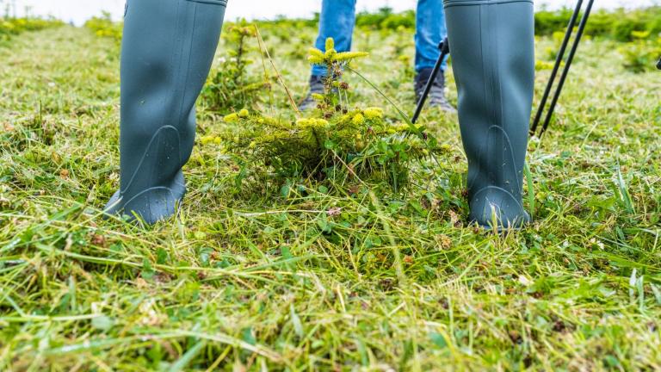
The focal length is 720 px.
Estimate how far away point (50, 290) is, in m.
0.97
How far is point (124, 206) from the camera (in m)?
1.16
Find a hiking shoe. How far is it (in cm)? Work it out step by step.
Location: (435, 90)
Endpoints: (418, 72), (450, 113)
Span in pixels = sqrt((450 - 418)**2 + (113 - 72)**2) = 52 px
Real span ~ 15.0 cm
Depth = focal length * real span / span in pixels = 720 * 15.0 / 52 = 207.7 cm
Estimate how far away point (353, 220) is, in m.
1.20
